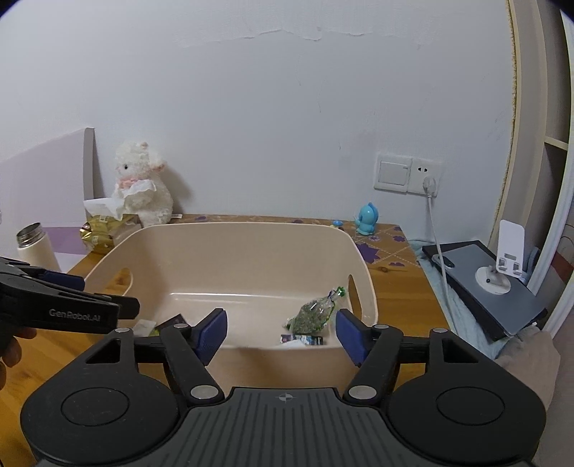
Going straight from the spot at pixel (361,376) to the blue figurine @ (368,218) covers 21.4 inches.
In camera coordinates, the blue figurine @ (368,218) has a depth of 22.5 inches.
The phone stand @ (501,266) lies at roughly 15.9 inches from the camera.
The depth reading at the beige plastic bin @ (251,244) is 14.4 inches.
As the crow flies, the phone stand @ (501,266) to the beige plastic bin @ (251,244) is 19.0 inches.
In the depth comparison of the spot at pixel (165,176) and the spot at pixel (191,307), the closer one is the spot at pixel (191,307).
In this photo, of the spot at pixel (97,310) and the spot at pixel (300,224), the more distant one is the spot at pixel (300,224).
